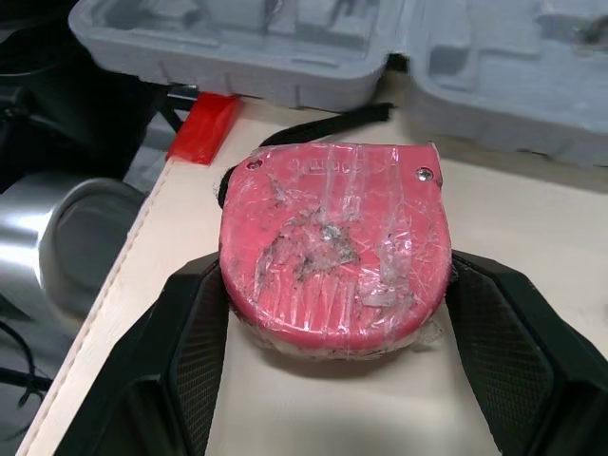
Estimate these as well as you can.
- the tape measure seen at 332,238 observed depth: 9 cm
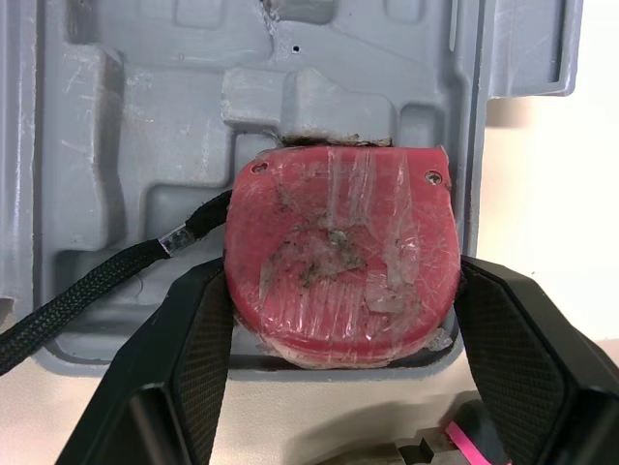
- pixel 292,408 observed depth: 12 cm
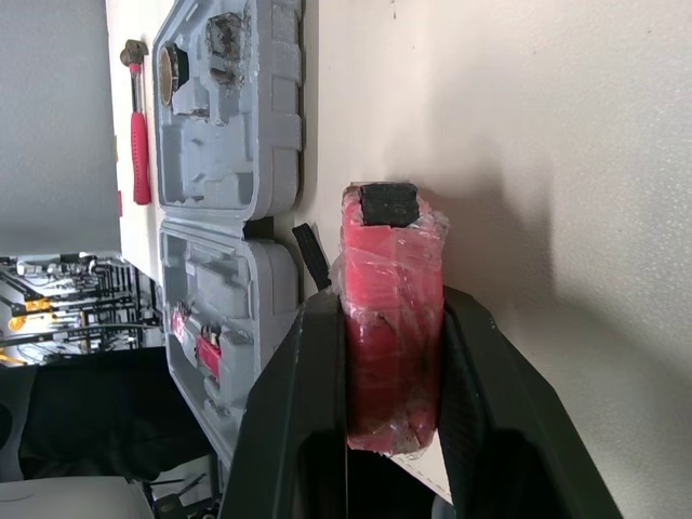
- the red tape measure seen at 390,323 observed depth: 7 cm
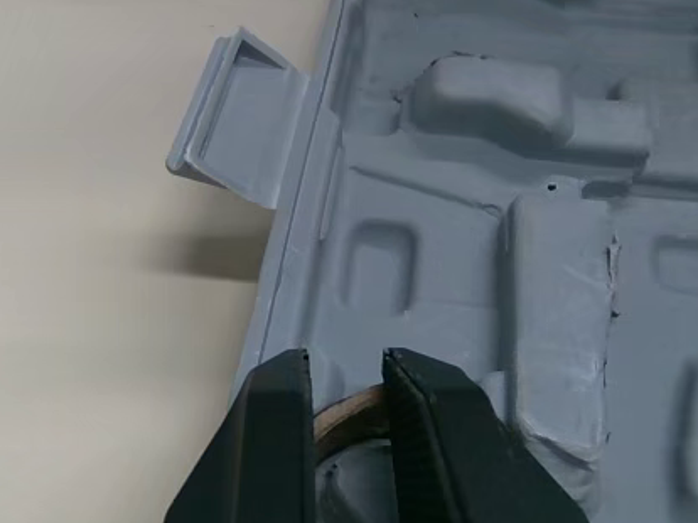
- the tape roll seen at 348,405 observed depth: 10 cm
